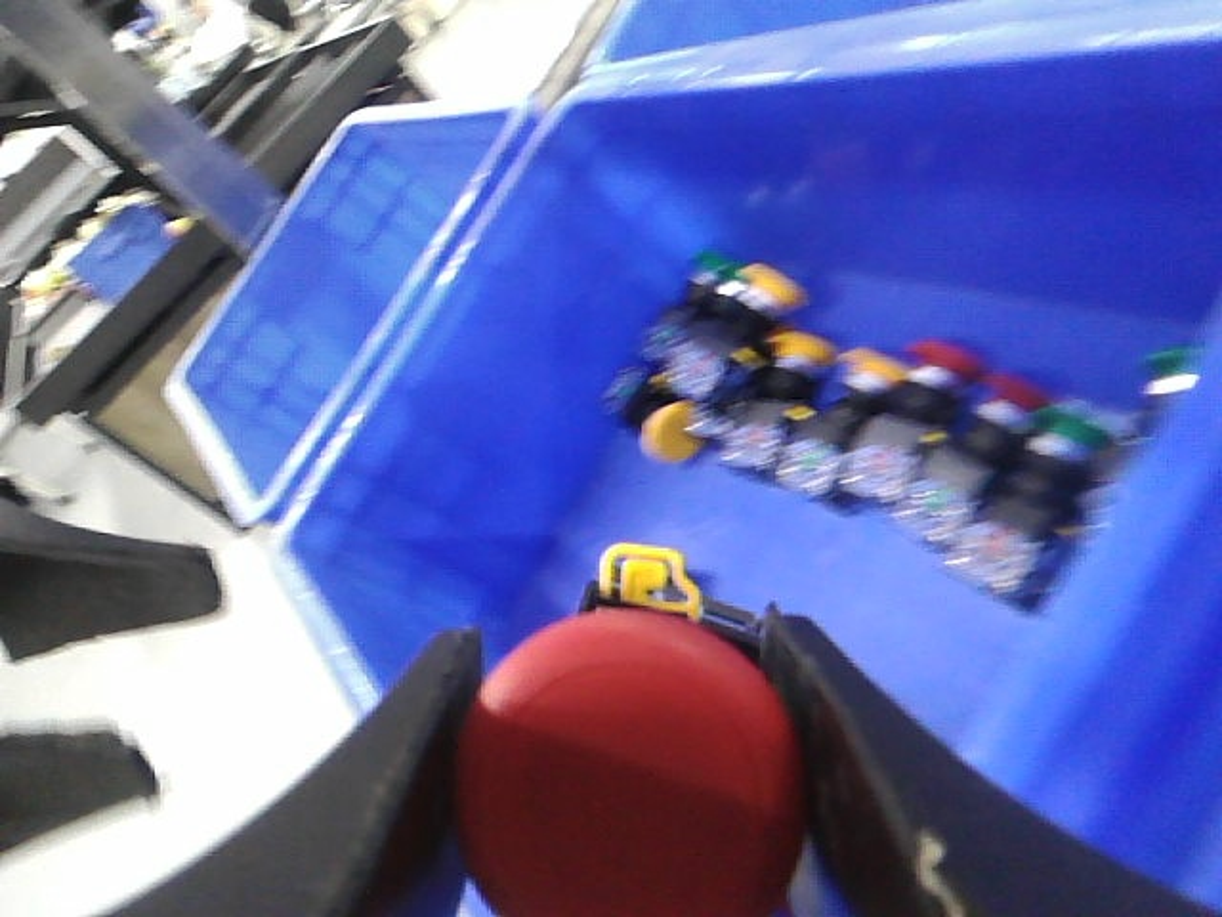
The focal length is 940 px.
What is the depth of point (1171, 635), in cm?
20.6
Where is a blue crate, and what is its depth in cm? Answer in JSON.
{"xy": [379, 211], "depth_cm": 94.9}
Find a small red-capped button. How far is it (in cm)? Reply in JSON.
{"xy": [944, 354], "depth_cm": 42.9}
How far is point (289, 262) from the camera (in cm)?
92.8
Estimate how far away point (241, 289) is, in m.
0.915
